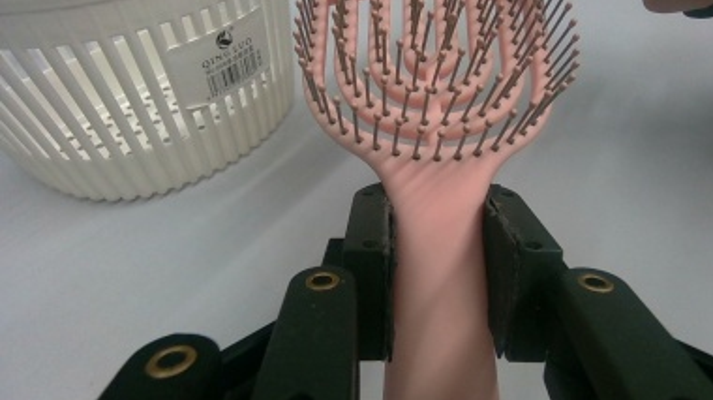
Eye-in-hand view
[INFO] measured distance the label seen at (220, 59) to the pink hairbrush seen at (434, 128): 123 mm
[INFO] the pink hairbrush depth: 92 mm
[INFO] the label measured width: 26 mm
